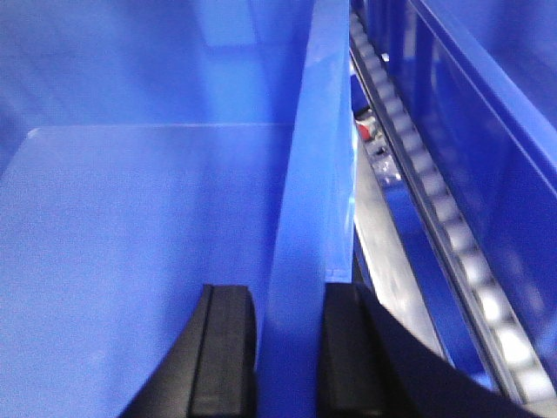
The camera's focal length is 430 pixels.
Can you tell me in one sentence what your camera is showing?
My dark gripper fingers are at a smooth blue edge, with blue surfaces on both sides and a grey metal strip with a row of pale round spots to the right.
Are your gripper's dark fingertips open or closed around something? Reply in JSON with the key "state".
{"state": "closed around something"}
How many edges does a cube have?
12 edges
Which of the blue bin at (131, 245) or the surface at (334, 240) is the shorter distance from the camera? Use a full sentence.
Of the blue bin at (131, 245) and the surface at (334, 240), the camera is closer to the surface at (334, 240).
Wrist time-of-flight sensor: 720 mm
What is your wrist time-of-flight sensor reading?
720 mm
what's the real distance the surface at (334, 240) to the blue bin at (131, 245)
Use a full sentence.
In the real scene, the surface at (334, 240) and the blue bin at (131, 245) are separated by 211 mm, point to point.
